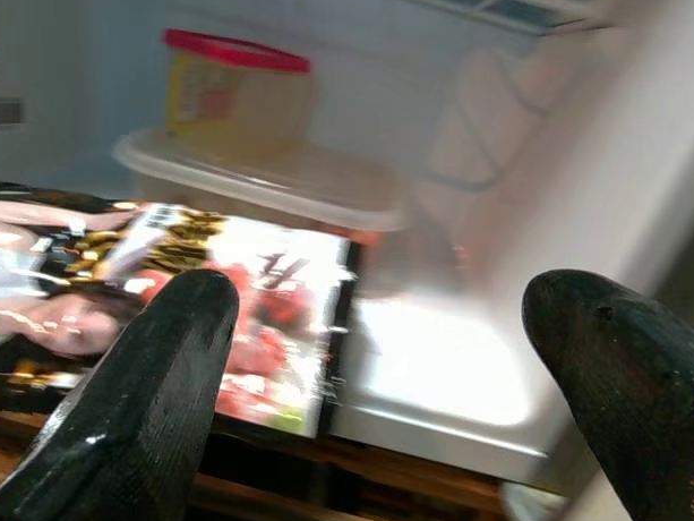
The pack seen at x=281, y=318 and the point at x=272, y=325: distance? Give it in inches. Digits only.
0.2

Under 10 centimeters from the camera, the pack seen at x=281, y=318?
no

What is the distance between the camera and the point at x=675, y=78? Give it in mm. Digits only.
190

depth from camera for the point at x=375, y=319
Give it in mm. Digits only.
246

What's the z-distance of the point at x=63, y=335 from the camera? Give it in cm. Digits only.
17.0

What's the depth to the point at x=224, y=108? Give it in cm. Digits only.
28.1

